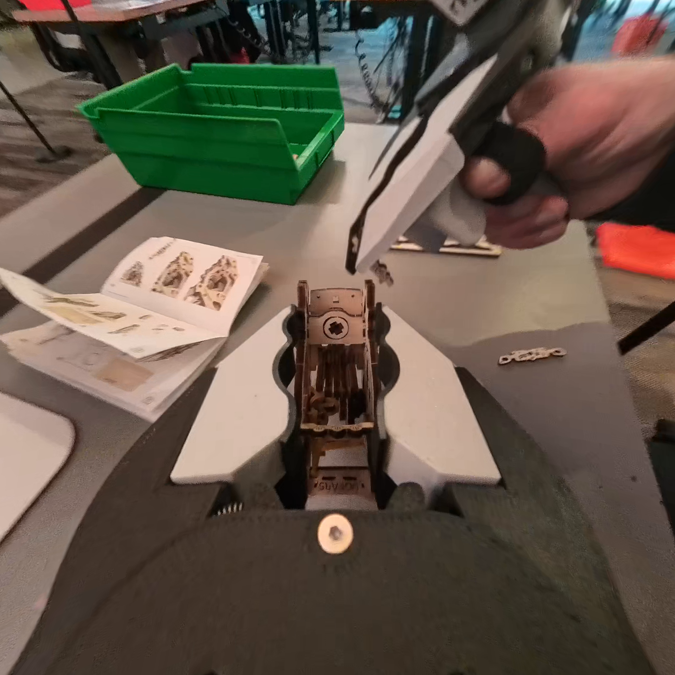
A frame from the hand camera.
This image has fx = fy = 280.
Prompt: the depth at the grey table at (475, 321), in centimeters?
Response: 26.4 centimeters

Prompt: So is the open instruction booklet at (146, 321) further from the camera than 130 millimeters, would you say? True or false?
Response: true

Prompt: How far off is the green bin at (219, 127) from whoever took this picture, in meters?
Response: 0.324 meters

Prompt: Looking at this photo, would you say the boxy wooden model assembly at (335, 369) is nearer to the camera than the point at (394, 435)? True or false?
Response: false

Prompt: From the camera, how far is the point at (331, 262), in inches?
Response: 12.6 inches

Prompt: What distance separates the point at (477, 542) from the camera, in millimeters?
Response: 48 millimeters

